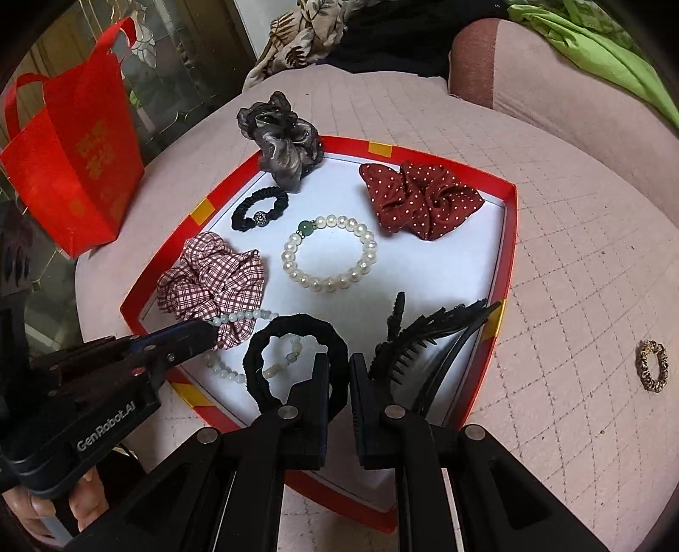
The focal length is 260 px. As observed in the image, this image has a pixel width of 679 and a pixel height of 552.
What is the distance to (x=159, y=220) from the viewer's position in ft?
0.941

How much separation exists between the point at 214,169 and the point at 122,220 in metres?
0.190

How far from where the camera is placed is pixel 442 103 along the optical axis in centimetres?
33.3

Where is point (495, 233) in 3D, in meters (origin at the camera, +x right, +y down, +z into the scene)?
(0.131, -0.049, 0.180)

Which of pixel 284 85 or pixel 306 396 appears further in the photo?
pixel 284 85

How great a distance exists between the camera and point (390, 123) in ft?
0.998

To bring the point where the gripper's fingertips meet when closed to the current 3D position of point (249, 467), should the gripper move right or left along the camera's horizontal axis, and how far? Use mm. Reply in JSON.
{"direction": "left", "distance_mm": 23}

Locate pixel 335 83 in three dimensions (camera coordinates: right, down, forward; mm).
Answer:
(0, -437, 413)

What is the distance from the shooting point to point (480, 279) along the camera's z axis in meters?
0.165

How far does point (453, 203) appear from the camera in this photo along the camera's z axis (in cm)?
16.6

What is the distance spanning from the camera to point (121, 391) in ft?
0.214

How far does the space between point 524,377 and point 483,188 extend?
166 mm

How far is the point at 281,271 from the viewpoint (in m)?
0.193

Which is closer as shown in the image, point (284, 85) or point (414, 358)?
point (414, 358)

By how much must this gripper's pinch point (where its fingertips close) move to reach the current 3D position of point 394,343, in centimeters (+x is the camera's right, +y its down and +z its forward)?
(3.1, -0.9, 0.8)

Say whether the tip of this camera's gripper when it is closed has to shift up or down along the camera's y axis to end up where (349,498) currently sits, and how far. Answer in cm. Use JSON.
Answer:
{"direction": "down", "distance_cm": 7.6}

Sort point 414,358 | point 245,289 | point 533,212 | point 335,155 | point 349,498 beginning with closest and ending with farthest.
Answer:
1. point 349,498
2. point 414,358
3. point 245,289
4. point 533,212
5. point 335,155

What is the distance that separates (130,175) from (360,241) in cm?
45.7

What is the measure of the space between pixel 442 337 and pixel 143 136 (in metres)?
1.083

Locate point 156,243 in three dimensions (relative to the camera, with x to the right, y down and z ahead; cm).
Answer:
(-21.9, -6.2, 26.2)

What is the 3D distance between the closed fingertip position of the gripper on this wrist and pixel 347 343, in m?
0.031

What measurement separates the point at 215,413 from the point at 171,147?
24.64 inches

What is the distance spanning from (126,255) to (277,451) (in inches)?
13.80

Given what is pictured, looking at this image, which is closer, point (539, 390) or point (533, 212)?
point (539, 390)

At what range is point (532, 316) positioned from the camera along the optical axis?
0.492 ft

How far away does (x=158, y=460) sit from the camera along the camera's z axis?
141mm

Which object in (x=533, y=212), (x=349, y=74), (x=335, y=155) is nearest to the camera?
(x=533, y=212)
